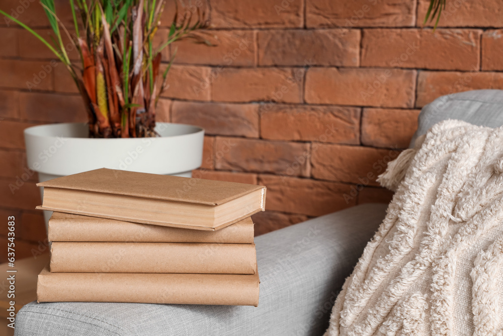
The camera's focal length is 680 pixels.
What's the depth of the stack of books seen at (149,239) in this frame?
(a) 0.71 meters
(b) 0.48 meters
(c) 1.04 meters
(a) 0.71 meters
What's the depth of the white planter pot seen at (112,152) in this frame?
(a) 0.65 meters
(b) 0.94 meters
(b) 0.94 meters
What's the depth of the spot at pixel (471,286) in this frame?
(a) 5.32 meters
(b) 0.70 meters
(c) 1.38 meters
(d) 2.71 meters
(b) 0.70 meters
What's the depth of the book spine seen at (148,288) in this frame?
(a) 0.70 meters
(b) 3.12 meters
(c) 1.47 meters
(a) 0.70 meters
